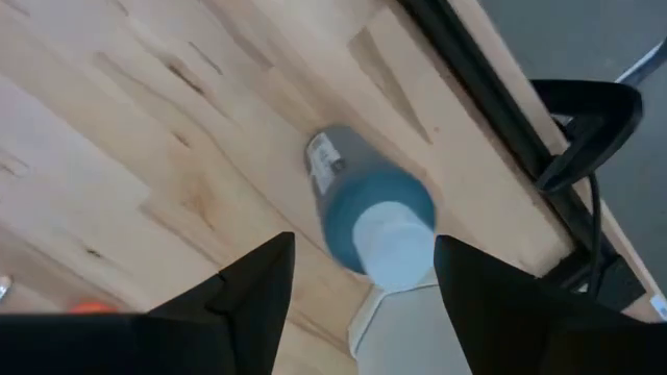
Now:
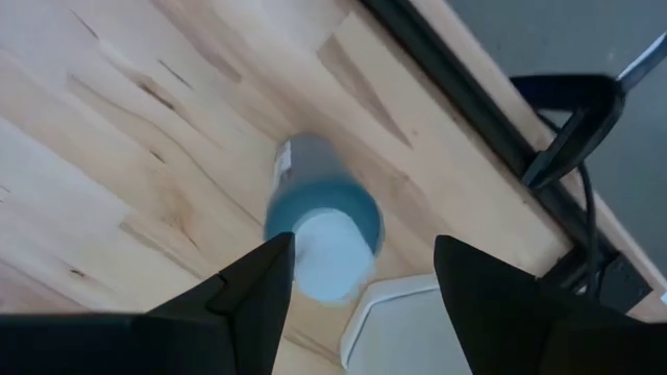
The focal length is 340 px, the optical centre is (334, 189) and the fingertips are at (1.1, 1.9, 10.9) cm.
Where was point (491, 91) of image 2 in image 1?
[514, 93]
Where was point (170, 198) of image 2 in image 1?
[191, 182]
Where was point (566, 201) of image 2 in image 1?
[575, 206]
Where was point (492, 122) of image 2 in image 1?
[512, 124]
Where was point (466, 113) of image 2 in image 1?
[488, 114]
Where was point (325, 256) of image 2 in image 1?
[389, 246]
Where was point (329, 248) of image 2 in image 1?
[394, 239]
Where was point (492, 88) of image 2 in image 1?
[516, 90]
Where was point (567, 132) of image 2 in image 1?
[582, 140]
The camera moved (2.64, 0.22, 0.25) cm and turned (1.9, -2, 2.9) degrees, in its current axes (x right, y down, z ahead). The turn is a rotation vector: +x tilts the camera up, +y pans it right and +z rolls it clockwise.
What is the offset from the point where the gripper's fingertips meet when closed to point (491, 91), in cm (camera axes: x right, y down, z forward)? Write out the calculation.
Match in image 1: (514, 93)
Lens distortion: small
Without the rotation = (514, 93) rotated by (-1.9, 2, -2.9) degrees = (523, 94)
Parallax in x = 523 − 491 = 32 px
Pixels from centre = 523 − 334 = 189 px
Depth = (focal length × move right − pixels from centre × move ahead) ÷ parallax = (340 × 2.64 − 189 × 0.25) ÷ 32 = (897.6 − 47.25) ÷ 32 = 850.35 ÷ 32 = 26.6 cm
Right of the camera ≈ 12.4 cm
Down from the camera ≈ -7.8 cm
Offset = (right, down, depth) − fingertips = (12.4, -7.8, 26.6) − (1.1, 1.9, 10.9) = (11.3, -9.7, 15.7) cm
If I closed now, would that point be between the fingertips? no
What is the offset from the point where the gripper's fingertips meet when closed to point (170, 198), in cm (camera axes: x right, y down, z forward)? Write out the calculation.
Match in image 1: (191, 182)
Lens distortion: small
Without the rotation = (191, 182) rotated by (-1.9, 2, -2.9) degrees = (205, 200)
Parallax in x = 205 − 170 = 35 px
Pixels from centre = 205 − 334 = -129 px
Depth = (focal length × move right − pixels from centre × move ahead) ÷ parallax = (340 × 2.64 − (-129) × 0.25) ÷ 35 = (897.6 − (-32.25)) ÷ 35 = 929.85 ÷ 35 = 26.6 cm
Right of the camera ≈ -13.0 cm
Down from the camera ≈ 0.7 cm
Offset = (right, down, depth) − fingertips = (-13.0, 0.7, 26.6) − (1.1, 1.9, 10.9) = (-14.1, -1.2, 15.7) cm
If I closed now, would that point be between the fingertips? no
